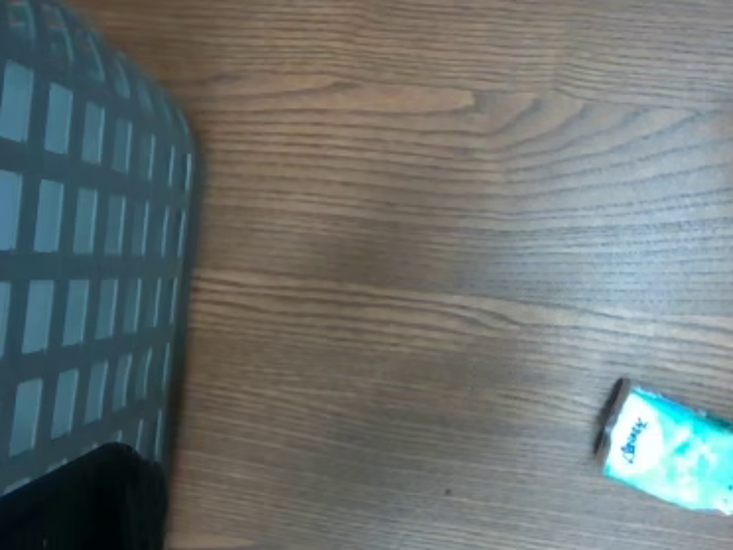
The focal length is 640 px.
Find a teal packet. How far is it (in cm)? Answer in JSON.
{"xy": [674, 452], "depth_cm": 34.3}
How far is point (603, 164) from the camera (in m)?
0.378
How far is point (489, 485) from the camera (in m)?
0.378
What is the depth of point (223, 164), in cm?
39.7
